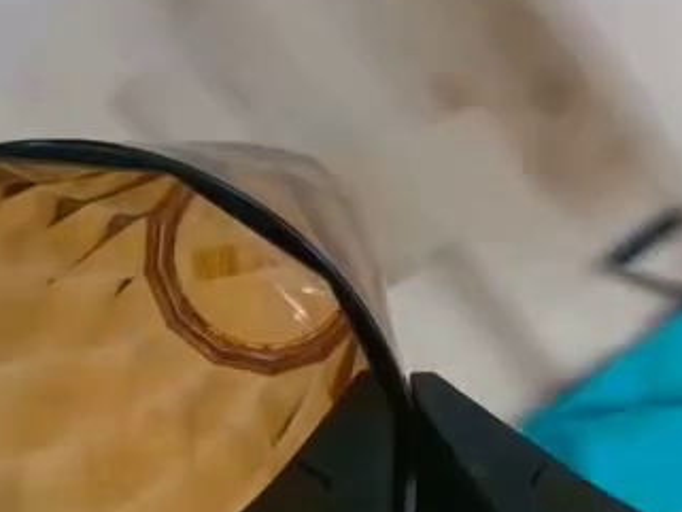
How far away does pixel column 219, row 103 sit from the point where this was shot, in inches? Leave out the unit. 13.0
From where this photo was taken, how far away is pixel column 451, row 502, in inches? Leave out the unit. 3.2
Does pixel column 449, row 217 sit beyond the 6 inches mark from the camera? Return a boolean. true
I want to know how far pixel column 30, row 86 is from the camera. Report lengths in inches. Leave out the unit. 13.1
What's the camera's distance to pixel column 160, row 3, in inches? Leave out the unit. 12.8
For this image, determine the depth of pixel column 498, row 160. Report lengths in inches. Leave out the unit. 12.9
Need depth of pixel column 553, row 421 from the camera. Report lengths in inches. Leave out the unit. 13.0
